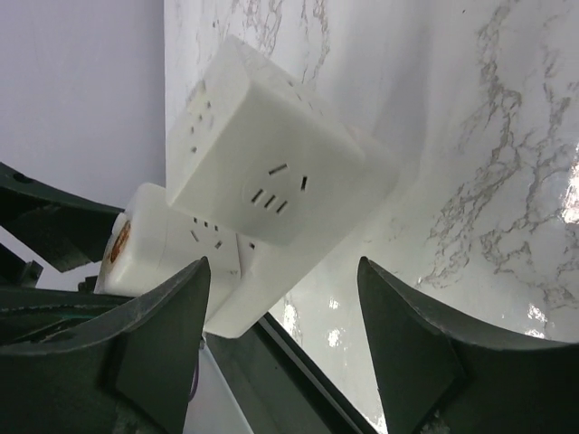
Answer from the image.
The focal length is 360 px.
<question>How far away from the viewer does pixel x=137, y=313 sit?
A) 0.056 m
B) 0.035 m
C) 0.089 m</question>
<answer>C</answer>
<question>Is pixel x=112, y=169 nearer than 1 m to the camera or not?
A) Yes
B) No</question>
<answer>A</answer>
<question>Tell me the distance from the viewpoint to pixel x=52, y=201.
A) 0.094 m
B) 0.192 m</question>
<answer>B</answer>
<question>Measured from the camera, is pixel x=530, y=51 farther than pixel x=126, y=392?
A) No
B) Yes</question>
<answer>B</answer>
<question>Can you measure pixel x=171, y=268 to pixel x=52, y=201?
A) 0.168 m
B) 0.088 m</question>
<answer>B</answer>
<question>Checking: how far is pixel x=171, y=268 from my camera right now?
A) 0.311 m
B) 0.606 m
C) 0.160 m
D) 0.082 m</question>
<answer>C</answer>
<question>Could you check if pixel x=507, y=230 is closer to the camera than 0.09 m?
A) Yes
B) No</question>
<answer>B</answer>
